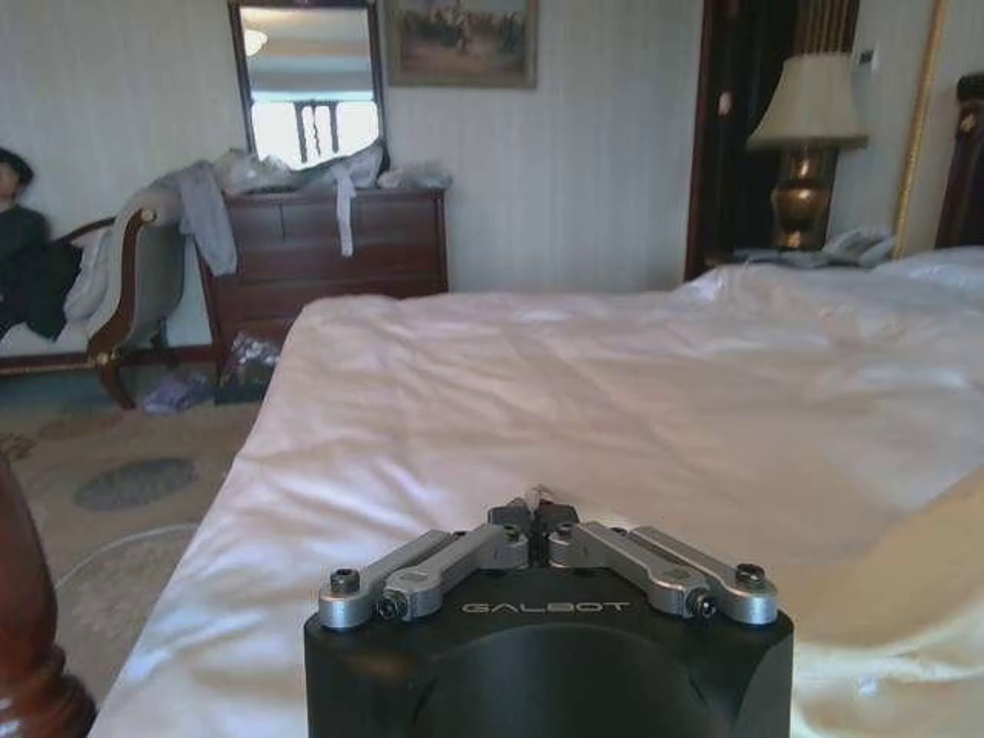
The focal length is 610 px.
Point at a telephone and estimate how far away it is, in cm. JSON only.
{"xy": [863, 246], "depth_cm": 216.6}
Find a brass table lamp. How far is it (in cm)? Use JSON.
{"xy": [811, 116], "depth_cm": 225.8}
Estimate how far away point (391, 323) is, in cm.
137.0
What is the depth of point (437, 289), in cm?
307.9
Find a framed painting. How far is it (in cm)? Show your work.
Location: (446, 42)
Edge pixels: (388, 43), (535, 43)
Apparent size = 535 - 388 = 147 px
Actual size: about 79.3 cm
Depth = focal length * actual size / apparent size = 610 * 79.3 / 147 = 329.1 cm
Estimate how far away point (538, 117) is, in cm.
340.7
